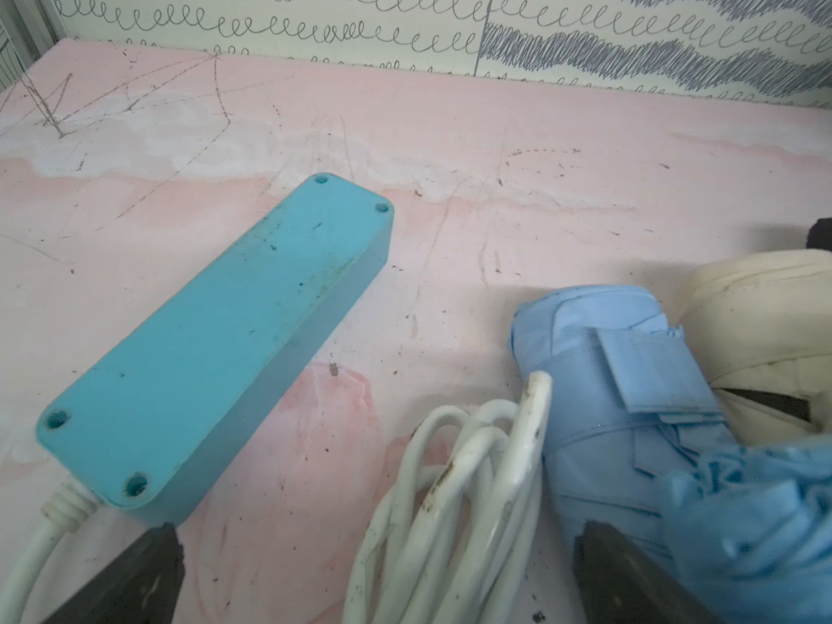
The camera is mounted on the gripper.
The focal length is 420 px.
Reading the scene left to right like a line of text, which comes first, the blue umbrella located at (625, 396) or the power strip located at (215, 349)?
the power strip
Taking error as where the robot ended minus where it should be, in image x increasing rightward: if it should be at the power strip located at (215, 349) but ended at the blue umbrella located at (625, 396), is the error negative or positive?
positive
